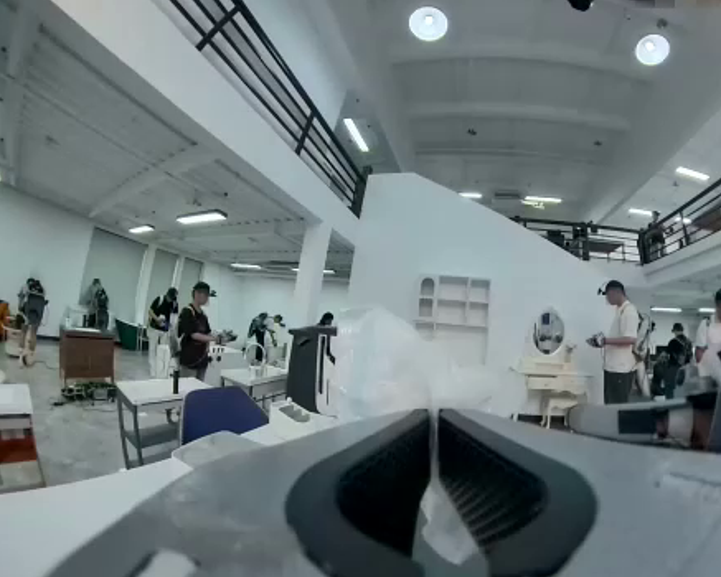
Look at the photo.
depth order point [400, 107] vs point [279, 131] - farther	Point [400, 107].
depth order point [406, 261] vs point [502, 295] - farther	Point [406, 261].
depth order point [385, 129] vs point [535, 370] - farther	Point [385, 129].
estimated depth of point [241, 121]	1.8 m.
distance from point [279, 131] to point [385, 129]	2.6 m.
